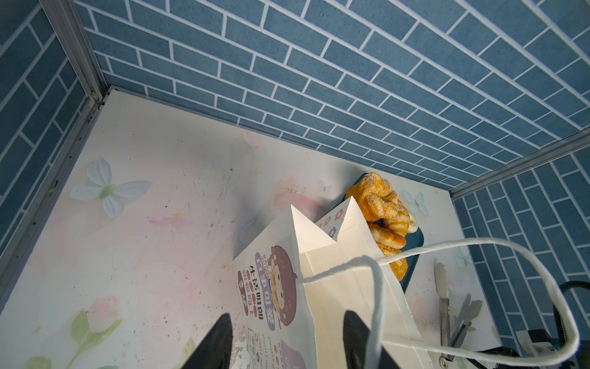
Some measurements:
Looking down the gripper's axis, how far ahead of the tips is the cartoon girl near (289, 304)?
around 67 mm
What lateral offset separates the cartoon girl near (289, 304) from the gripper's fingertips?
right 3 mm
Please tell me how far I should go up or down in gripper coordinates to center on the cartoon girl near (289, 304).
down 75 mm
